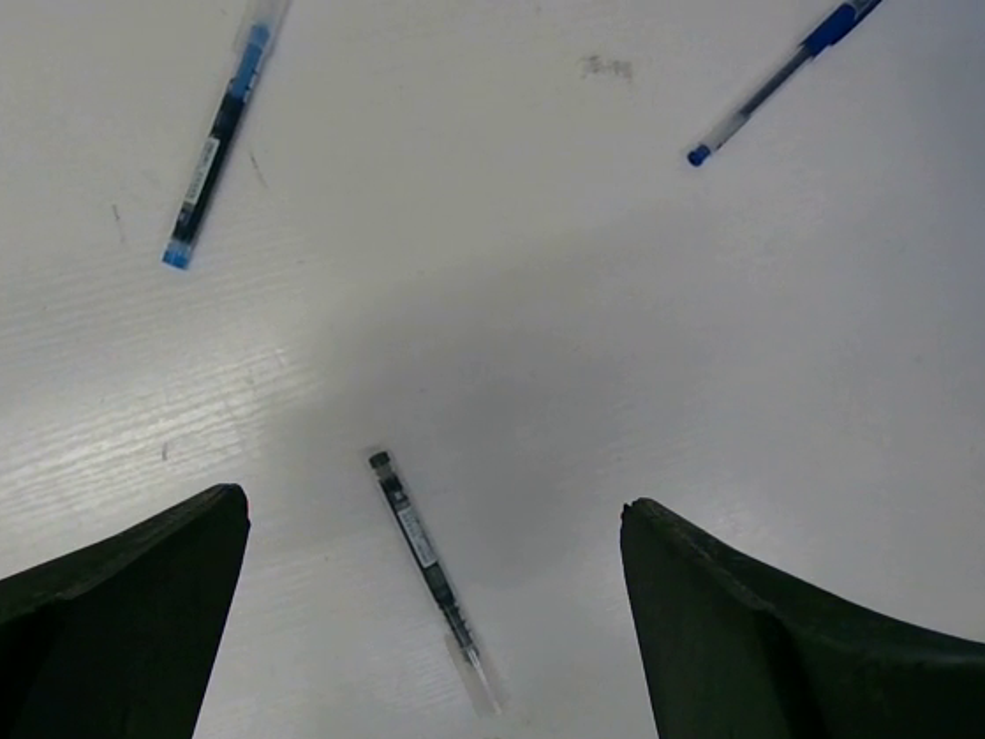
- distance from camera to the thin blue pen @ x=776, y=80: 348 millimeters
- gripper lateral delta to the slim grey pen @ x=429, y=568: Left: 8 millimeters
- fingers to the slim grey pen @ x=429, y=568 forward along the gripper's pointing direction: 76 millimeters
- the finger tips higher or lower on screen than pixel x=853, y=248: Lower
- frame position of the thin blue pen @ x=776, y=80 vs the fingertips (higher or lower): Higher
